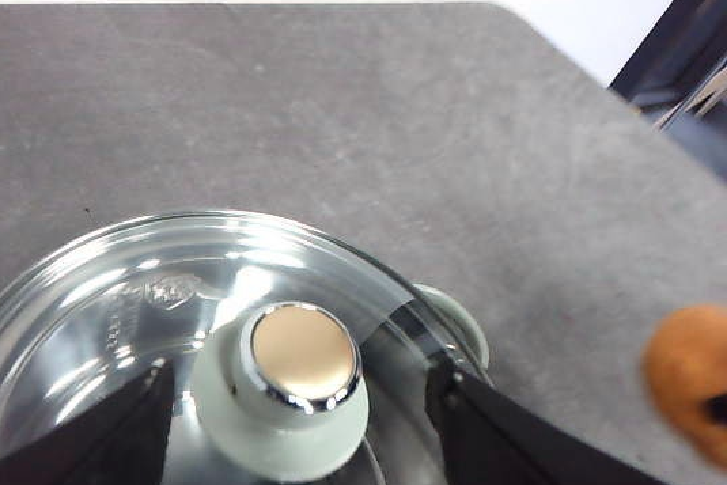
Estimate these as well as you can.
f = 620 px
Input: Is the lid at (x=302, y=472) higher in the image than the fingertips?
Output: No.
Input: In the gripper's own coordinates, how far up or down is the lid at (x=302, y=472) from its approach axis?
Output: Down by 0.076m.
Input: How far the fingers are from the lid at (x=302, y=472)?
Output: Approx. 0.098m.
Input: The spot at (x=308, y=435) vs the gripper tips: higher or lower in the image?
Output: Lower.
